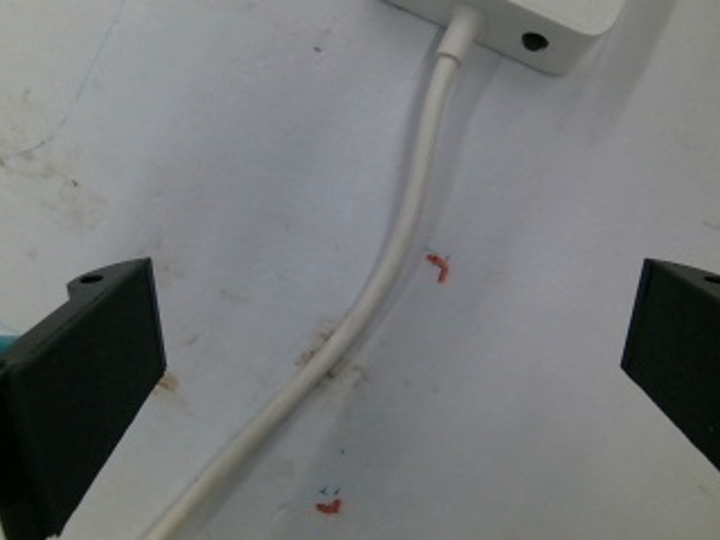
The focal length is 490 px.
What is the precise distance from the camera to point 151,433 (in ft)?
0.589

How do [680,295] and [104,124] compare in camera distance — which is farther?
[104,124]

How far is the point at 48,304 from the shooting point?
0.182 metres

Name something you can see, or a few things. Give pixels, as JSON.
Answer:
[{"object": "white cord", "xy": [401, 246]}]

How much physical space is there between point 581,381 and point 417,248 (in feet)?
0.254

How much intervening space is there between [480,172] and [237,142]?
0.301 feet

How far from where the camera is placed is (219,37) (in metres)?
0.184

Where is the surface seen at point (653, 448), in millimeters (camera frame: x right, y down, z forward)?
(107, 66, 180)

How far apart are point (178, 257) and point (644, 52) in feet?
0.626

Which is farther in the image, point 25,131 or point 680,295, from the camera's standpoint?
point 25,131

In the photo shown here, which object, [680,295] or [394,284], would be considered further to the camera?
[394,284]

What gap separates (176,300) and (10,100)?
0.102 meters

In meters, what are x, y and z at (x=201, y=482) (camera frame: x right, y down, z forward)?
(-0.058, 0.078, 0.177)

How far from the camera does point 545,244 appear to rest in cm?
18.2

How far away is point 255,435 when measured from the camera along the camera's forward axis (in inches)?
6.99

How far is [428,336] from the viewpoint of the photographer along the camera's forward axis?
0.594 ft

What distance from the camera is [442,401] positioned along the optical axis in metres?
0.180

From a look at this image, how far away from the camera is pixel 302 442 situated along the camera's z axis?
0.180 metres
